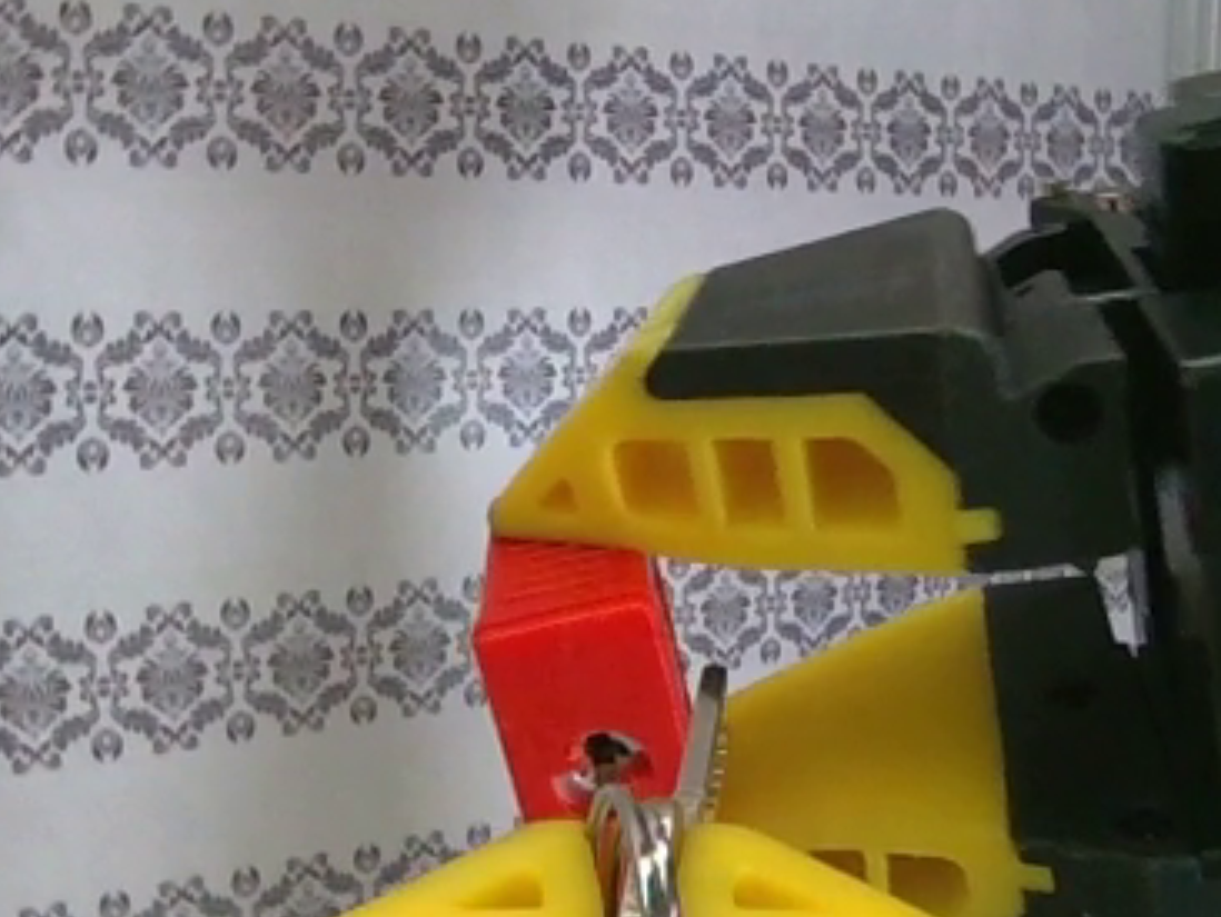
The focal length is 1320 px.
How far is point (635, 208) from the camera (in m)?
0.689
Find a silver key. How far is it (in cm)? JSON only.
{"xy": [655, 878], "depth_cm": 8.3}
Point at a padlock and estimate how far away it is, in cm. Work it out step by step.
Pixel: (575, 645)
Edges: (485, 686), (674, 645)
Size in pixels = √((674 − 485)² + (686 − 645)²) = 193 px
True size ≈ 2.1 cm
Distance from the camera = focal length × true size / size in pixels = 1320 × 2.1 / 193 = 14.4 cm
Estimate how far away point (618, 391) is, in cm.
14.4
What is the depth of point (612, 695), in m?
0.140
